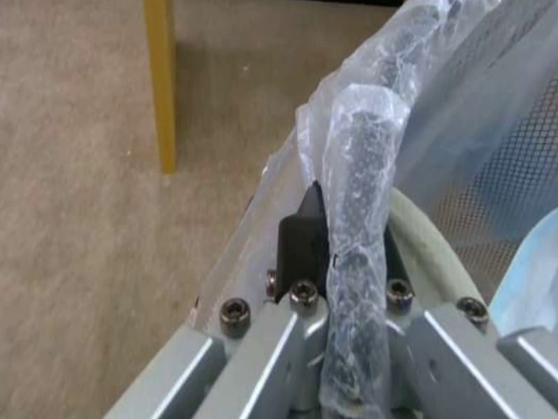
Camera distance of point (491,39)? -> 0.124 meters
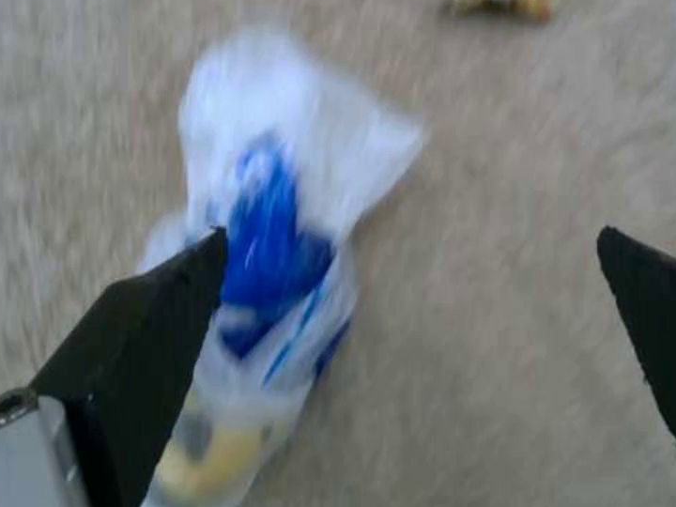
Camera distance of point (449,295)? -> 0.177 meters
